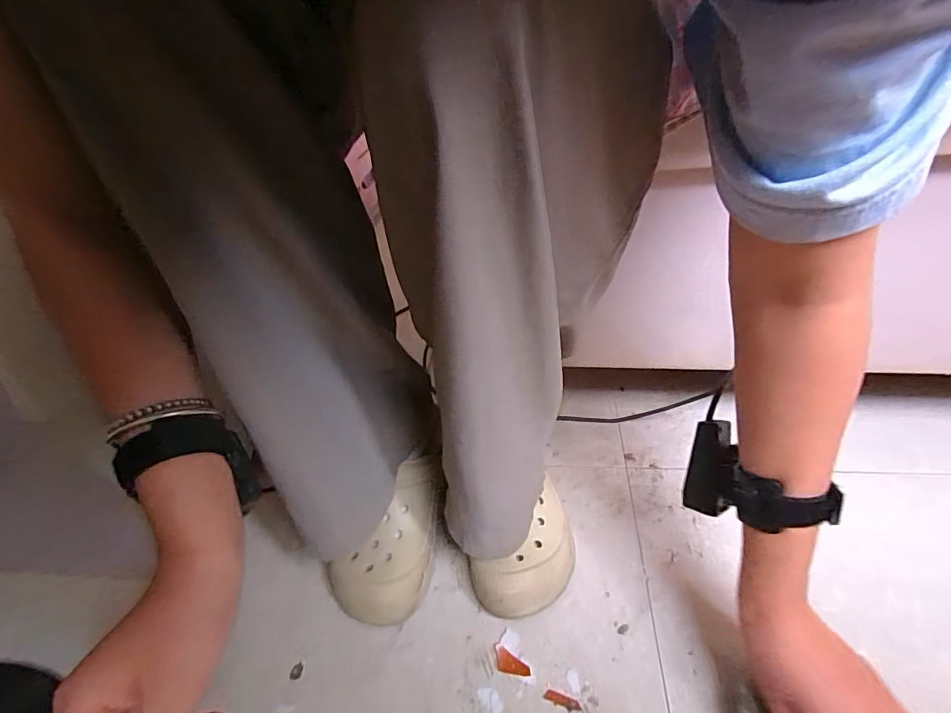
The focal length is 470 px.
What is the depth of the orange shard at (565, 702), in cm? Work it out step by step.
Endpoints: (545, 691), (581, 710)
True span ≈ 3.3 cm
Apparent span = √((581 − 545)² + (710 − 691)²) = 41 px
Distance from the camera = focal length × true span / apparent span = 470 × 3.3 / 41 = 37.8 cm
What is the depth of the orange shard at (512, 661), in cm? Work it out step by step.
Endpoints: (494, 648), (531, 675)
True span ≈ 3.8 cm
Apparent span = √((531 − 494)² + (675 − 648)²) = 46 px
Distance from the camera = focal length × true span / apparent span = 470 × 3.8 / 46 = 38.8 cm
